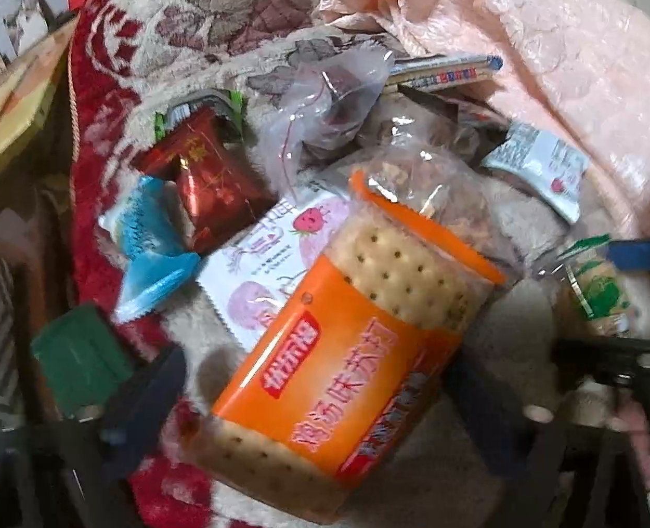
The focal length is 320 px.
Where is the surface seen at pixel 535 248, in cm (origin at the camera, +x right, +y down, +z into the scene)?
(10.6, -0.7, 13.5)

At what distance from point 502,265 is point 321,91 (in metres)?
0.11

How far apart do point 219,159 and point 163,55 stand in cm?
23.3

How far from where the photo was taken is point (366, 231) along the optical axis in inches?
3.82

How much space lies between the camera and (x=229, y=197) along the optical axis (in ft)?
0.47

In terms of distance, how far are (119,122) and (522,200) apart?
12.30 inches

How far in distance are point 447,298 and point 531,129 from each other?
0.14 metres

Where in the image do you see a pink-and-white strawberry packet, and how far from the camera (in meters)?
(265, 261), 0.126 meters

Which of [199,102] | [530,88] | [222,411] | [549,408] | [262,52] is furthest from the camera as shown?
[262,52]

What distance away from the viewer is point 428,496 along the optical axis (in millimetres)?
99

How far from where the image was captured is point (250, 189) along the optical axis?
14.7cm

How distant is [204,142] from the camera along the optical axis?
14.3 cm

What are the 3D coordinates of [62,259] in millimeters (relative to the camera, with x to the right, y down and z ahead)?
(-186, -2, 171)

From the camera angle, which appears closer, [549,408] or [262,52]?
[549,408]

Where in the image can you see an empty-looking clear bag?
(328, 104)

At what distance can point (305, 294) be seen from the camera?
0.311 feet

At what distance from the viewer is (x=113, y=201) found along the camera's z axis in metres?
0.18

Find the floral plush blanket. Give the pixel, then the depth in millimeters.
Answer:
(234,1), 249 millimeters

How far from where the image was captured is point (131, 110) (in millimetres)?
221

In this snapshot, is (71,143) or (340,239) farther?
(71,143)
